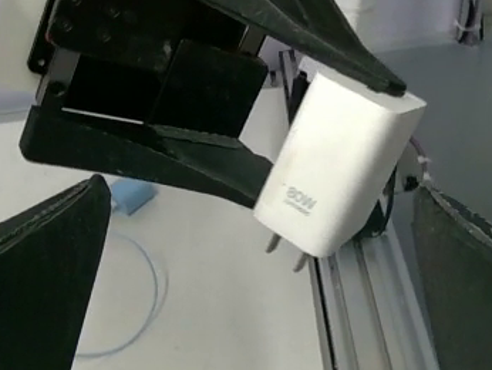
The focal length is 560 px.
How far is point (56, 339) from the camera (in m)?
0.116
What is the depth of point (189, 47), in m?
0.236
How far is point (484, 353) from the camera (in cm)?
9.6
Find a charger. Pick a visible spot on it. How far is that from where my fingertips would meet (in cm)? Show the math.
Where the fingertips would meet: pixel (258, 195), depth ~ 14.9 cm
Charger: pixel (350, 131), depth ~ 17.4 cm
Ahead = object depth - fingertip depth = 17.4 - 14.9 = 2.5 cm
Right of the fingertips ~ 2.8 cm
Down from the fingertips ~ -1.7 cm
Total distance = sqrt(ahead**2 + right**2 + down**2) = sqrt(2.5**2 + 2.8**2 + (-1.7)**2) = 4.1 cm
